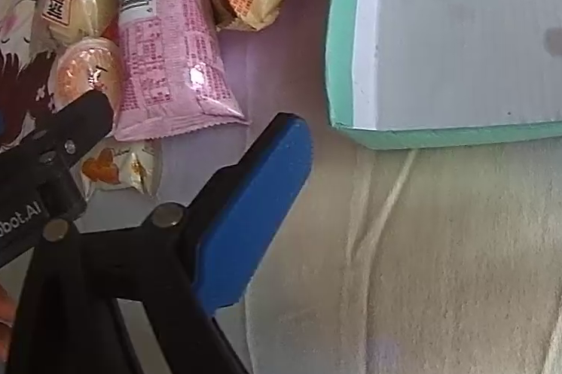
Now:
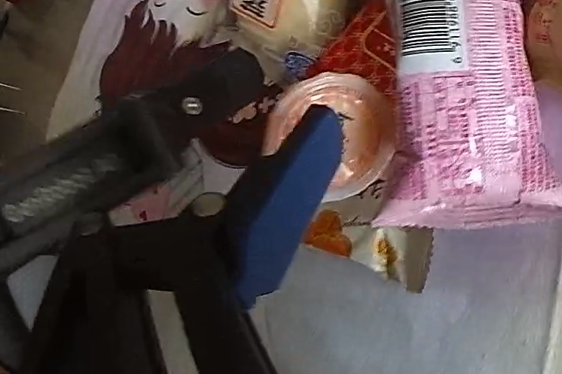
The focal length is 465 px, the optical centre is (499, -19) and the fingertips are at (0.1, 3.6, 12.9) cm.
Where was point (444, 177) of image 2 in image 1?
[144, 89]
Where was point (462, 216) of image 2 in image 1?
[168, 125]
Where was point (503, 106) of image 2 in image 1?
[177, 37]
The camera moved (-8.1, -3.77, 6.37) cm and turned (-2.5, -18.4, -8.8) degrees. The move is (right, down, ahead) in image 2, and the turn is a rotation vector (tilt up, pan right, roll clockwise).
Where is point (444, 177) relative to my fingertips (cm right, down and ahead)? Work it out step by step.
Same point in image 1: (144, 89)
Lens distortion: noticeable, but triangulation still works here
With the camera's turn undone = (144, 89) rotated by (2.5, 18.4, 8.8) degrees = (332, 16)
Shift in y = 16 - 177 = -161 px
Pixels from centre = 16 - (-19) = 35 px
Depth = (focal length * move down - pixels from centre * move ahead) / shift = (465 * (-3.77) - 35 * 6.37) / (-161) = (-1753.05 - 222.95) / (-161) = -1976 / (-161) = 12.3 cm
Right of the camera ~ -1.6 cm
Down from the camera ~ 5.5 cm
Offset = (right, down, depth) - fingertips = (-1.6, 5.5, 12.3) - (0.1, 3.6, 12.9) = (-1.7, 1.9, -0.6) cm
Between the fingers? maybe
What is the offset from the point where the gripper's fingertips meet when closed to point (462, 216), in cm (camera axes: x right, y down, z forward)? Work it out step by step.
Same point in image 1: (168, 125)
Lens distortion: noticeable, but triangulation still works here
With the camera's turn undone = (168, 125) rotated by (2.5, 18.4, 8.8) degrees = (345, 50)
Shift in y = 50 - 216 = -166 px
Pixels from centre = 50 - (-19) = 69 px
Depth = (focal length * move down - pixels from centre * move ahead) / shift = (465 * (-3.77) - 69 * 6.37) / (-166) = (-1753.05 - 439.53) / (-166) = -2192.58 / (-166) = 13.2 cm
Right of the camera ~ -1.2 cm
Down from the camera ~ 7.4 cm
Offset = (right, down, depth) - fingertips = (-1.2, 7.4, 13.2) - (0.1, 3.6, 12.9) = (-1.3, 3.8, 0.3) cm
Between the fingers? no
